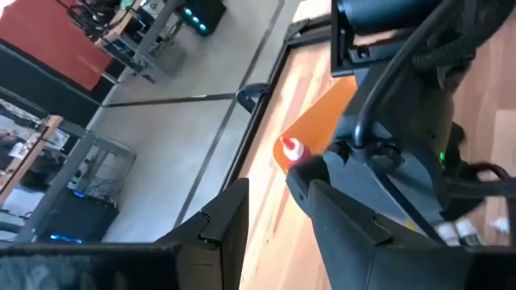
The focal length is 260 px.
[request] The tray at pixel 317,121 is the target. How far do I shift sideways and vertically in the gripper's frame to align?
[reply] 3.2 in to the right, 2.0 in down
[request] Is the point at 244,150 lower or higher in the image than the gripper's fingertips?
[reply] higher
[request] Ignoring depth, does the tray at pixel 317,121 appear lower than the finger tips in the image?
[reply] no
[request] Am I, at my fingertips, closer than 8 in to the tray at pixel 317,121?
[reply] no
